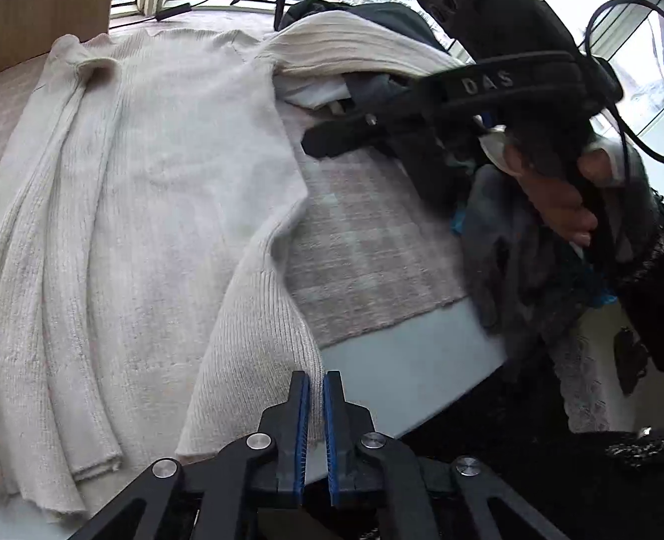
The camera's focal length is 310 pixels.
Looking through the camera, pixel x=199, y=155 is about 218 millimetres away.
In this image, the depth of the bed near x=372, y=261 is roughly 235 millimetres.
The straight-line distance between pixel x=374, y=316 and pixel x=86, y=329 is 188 millimetres.
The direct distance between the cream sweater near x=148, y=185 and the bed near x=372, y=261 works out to 179 millimetres.
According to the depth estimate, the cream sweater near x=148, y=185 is 188 millimetres from the camera.
